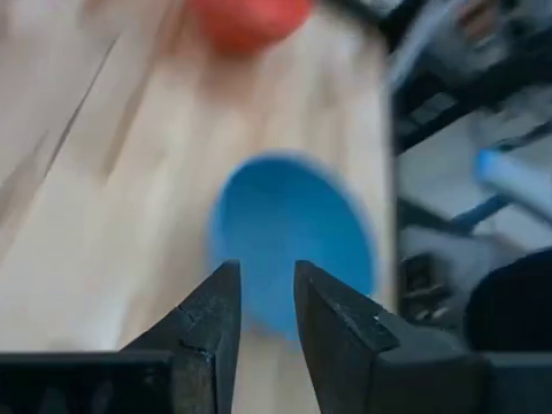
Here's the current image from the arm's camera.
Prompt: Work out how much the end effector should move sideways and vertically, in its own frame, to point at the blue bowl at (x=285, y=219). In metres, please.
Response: 0.039 metres right; 0.076 metres down.

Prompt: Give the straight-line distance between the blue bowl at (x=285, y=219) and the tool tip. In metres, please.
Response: 0.255 metres.

